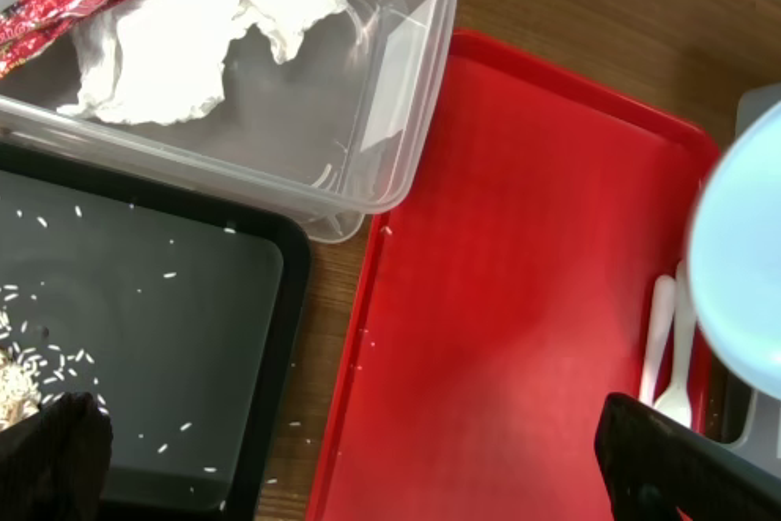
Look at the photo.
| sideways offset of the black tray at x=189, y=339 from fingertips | left 0.10 m |
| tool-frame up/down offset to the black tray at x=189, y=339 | down 0.11 m |
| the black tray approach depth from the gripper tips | 0.18 m |
